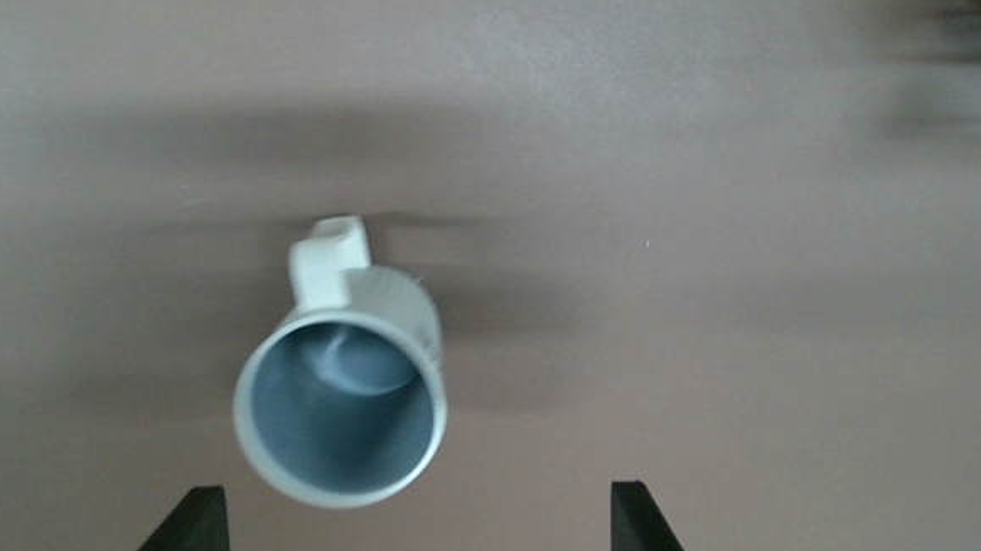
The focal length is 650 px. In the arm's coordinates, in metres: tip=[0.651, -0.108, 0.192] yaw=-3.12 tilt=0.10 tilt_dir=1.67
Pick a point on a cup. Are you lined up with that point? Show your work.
Cup: pixel (343, 388)
Where the gripper would land: (437, 294)
Offset right in the image ≈ -0.052 m
Offset up in the image ≈ -0.052 m
Image right, in the arm's axes = (cos(yaw), sin(yaw)) = (cos(-3.12), sin(-3.12)) = (-1.000, -0.022)
Image up, in the arm's axes = (-sin(yaw), cos(yaw)) = (0.022, -1.000)
Move = offset right × image right + offset up × image up = -0.052 × (-1.000, -0.022) + (-0.052) × (0.022, -1.000) = (0.051, 0.053) m
Goal = tip + move = (0.651, -0.108) + (0.051, 0.053) = (0.702, -0.055) m
Distance to move = √(0.051² + 0.053²) = 0.074 m
Lined up (within 0.02 m)? 0.074 ≥ 0.02, so no
